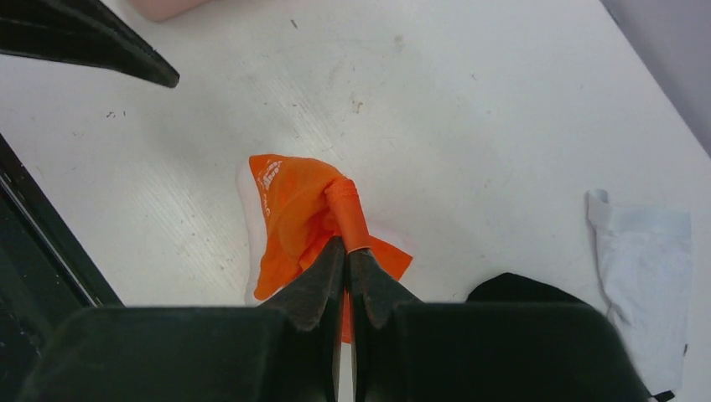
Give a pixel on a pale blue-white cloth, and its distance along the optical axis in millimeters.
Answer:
(642, 277), 439 millimeters

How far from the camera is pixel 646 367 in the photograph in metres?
0.430

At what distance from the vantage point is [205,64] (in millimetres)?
426

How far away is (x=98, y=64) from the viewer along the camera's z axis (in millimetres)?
164

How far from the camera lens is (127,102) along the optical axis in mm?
417

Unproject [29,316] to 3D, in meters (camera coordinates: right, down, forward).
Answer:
(-0.354, 0.128, 0.394)

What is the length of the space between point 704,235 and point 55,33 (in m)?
0.675

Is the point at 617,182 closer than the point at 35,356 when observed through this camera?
No

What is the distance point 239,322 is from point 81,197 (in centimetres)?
47.8

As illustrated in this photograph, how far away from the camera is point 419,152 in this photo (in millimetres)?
443

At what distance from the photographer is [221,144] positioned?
423mm

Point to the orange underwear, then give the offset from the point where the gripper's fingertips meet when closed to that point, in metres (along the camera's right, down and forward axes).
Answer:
(294, 218), offset (-0.025, -0.010, 0.025)

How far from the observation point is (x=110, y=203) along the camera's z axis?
1.344 feet

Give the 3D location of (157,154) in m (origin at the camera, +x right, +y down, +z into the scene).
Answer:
(-0.225, -0.053, 0.417)

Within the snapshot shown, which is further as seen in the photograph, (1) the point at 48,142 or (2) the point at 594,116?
(2) the point at 594,116

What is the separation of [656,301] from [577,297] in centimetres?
9.1

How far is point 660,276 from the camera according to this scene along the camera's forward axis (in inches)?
17.31

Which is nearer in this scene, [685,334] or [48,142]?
[48,142]

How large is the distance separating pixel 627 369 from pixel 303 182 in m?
0.157
